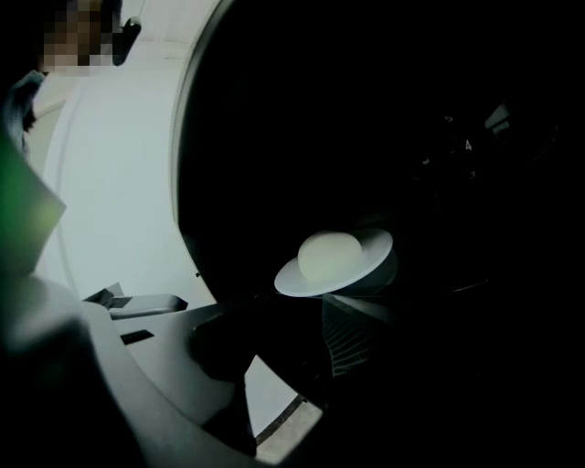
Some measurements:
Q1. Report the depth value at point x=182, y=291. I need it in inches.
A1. 14.1

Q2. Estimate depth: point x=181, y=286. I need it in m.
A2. 0.362

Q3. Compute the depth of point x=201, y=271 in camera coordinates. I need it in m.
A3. 0.165

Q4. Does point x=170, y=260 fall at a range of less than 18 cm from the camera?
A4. Nope.

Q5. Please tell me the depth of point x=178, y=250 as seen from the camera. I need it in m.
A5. 0.385

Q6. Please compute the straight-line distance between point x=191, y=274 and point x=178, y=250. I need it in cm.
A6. 9.1

